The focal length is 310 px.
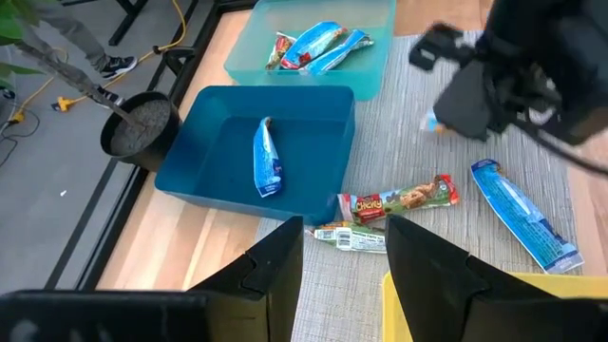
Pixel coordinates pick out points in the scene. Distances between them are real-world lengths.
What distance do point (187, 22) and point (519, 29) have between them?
2.736 metres

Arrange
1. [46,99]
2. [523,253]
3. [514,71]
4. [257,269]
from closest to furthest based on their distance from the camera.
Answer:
[257,269], [514,71], [523,253], [46,99]

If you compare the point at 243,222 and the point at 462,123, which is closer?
the point at 462,123

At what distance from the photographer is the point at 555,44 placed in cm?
20.0

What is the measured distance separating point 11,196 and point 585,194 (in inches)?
116.74

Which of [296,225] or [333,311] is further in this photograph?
[333,311]

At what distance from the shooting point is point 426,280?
7.4 cm

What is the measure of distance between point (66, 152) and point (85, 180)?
1.305 ft

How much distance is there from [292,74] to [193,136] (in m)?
0.183

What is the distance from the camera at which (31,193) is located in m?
2.078

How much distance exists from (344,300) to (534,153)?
289mm

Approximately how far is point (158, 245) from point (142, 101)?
9.09 inches

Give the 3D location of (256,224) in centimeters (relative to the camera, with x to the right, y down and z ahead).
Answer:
(-6.9, 7.0, 43.0)

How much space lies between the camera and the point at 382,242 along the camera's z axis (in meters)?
0.344

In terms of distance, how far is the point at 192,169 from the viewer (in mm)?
487

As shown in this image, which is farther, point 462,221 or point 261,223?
point 261,223

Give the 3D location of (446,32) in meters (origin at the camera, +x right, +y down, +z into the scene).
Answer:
(0.152, -0.153, 0.330)

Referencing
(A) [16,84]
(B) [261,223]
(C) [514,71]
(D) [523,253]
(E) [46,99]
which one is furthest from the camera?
(A) [16,84]

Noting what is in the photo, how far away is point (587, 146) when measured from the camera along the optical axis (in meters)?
0.356

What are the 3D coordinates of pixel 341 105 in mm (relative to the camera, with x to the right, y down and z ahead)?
(50, -98, 443)

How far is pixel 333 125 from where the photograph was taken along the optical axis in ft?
1.548

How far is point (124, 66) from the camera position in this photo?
2.384 metres

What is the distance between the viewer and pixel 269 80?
494mm
